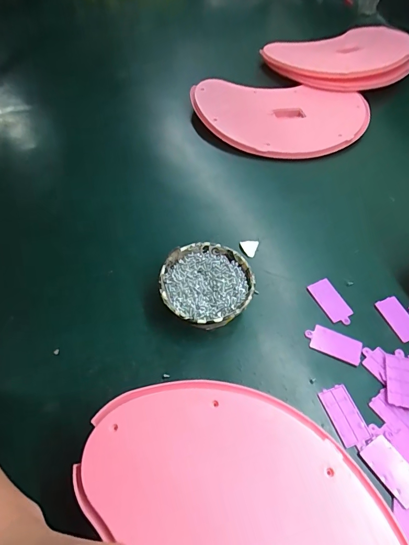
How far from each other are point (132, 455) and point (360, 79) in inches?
32.13

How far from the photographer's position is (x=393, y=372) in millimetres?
422

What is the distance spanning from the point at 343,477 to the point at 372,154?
1.831 ft

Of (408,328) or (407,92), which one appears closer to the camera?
(408,328)

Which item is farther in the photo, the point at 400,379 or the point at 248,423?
the point at 400,379

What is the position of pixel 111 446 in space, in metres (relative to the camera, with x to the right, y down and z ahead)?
(-0.082, 0.152, 0.315)

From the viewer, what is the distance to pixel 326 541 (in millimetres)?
270

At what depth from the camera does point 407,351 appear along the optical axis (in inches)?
17.35

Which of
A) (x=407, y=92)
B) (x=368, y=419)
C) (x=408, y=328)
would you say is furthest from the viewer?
(x=407, y=92)

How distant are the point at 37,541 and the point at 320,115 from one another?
2.449 feet

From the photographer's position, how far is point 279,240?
539 millimetres

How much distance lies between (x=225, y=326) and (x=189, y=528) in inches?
8.71

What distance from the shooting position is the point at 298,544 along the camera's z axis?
0.885ft

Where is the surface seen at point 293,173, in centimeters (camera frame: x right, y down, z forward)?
(15.4, -17.2, 62.4)

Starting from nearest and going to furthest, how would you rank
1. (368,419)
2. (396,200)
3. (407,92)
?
1. (368,419)
2. (396,200)
3. (407,92)

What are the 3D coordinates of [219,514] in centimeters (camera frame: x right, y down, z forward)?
(1.2, 19.2, 28.6)

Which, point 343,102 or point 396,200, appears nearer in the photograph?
point 396,200

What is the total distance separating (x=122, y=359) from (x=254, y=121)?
484 mm

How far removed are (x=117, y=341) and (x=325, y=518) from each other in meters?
0.283

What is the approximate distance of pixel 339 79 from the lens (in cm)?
75.6

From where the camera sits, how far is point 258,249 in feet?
1.720

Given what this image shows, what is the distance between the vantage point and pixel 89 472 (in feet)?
1.001

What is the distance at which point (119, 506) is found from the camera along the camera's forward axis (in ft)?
0.961
